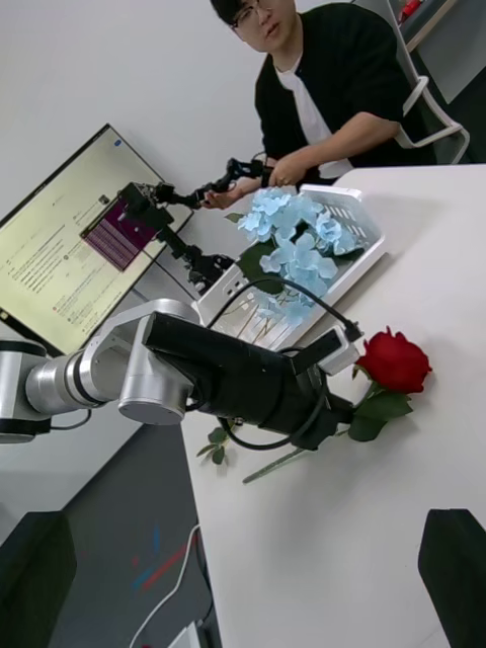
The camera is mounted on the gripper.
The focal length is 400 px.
1. Check: the surface at 461,396 nearer than 0.7m to camera?
Yes.
2. Compute the norm of the vector from the surface at 135,564 to the surface at 447,439.
1.93m.
3. Which is at less depth: the surface at 162,467 or the surface at 135,564?
The surface at 135,564.
4. What is the distance between the surface at 128,36 and the surface at 469,72, measured point to point?
2.27m.
5. Estimate depth: the surface at 469,72.
2.70m.
6. From where this photo was taken, how far away is the surface at 185,369?
0.37m.
7. Can you see whether the surface at 447,439 or the surface at 128,36 is farther from the camera?
The surface at 128,36.
